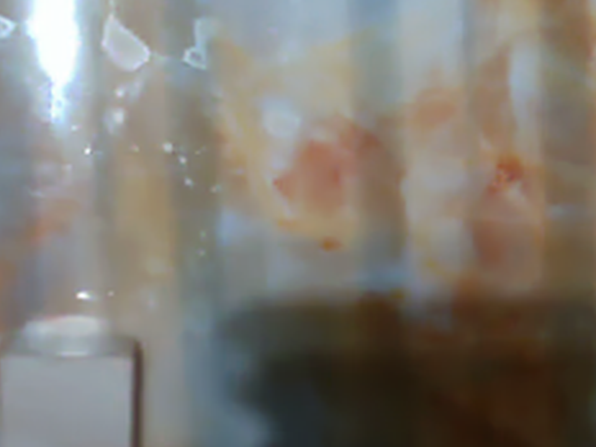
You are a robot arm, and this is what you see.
The depth of point (x=512, y=211) is 29.2 centimetres.
Relative to the camera, point (x=445, y=183) sits at a depth of 29.0 centimetres.
The distance between the camera and point (x=551, y=44) comes out to 29.1 centimetres.
The depth of point (x=235, y=88) is 28.1 centimetres.
Along the camera's viewing axis, point (x=119, y=206) is 27.9 centimetres out.
The distance between the camera and point (x=211, y=37) comes out to 28.0 centimetres.
